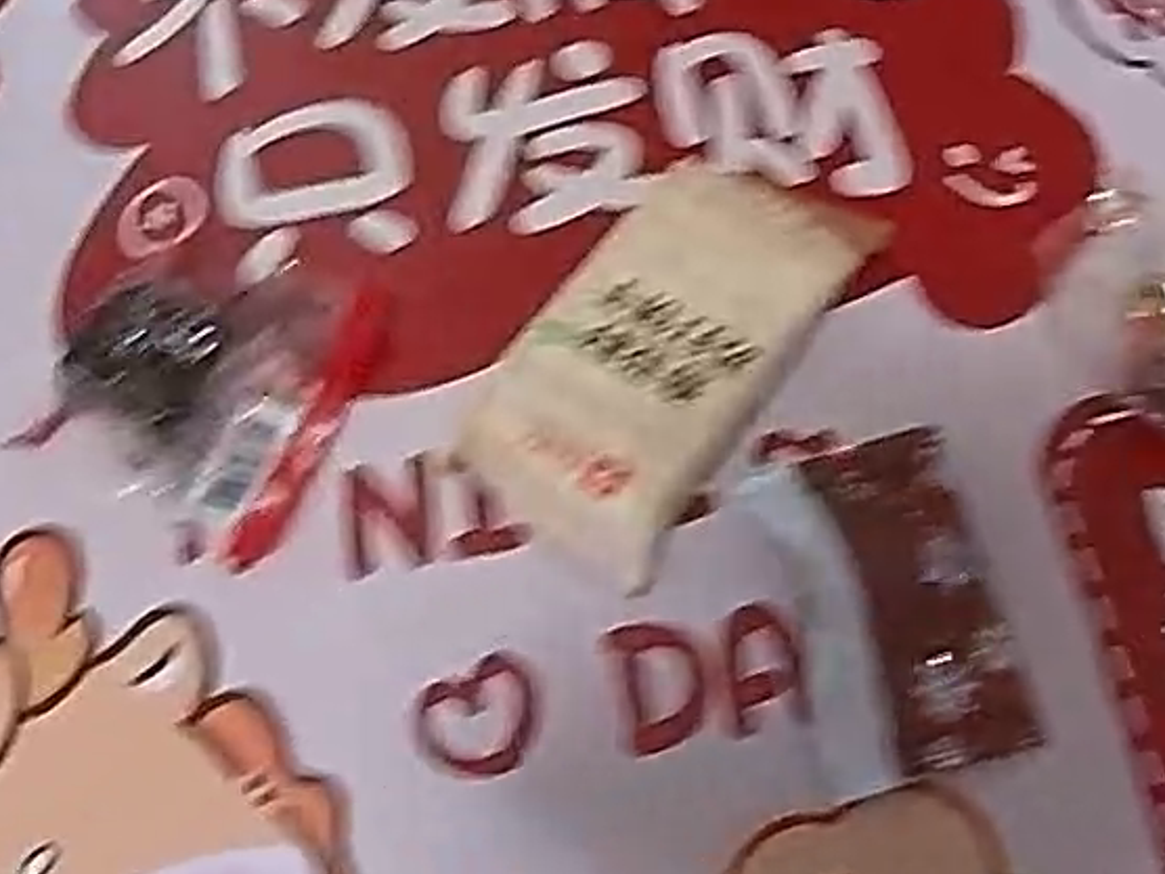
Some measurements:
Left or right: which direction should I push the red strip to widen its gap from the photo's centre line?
Left.

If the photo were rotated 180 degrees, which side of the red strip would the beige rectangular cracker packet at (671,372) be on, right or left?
Left.

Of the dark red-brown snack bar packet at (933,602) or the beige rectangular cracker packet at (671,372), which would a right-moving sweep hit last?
The dark red-brown snack bar packet.

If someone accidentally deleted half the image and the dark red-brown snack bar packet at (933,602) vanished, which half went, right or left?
Right.

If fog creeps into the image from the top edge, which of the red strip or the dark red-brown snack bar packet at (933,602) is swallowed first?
The red strip.

